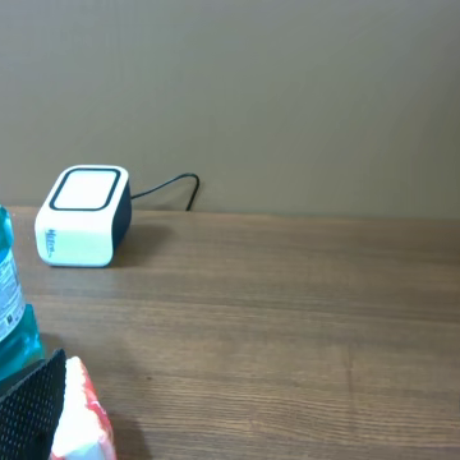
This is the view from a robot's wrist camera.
From which side should air be blown at the white barcode scanner to move it away from the photo's middle, right or left?
Answer: right
Hit the white barcode scanner from its left side, as seen in the image: would it move toward the picture's middle?
Answer: yes
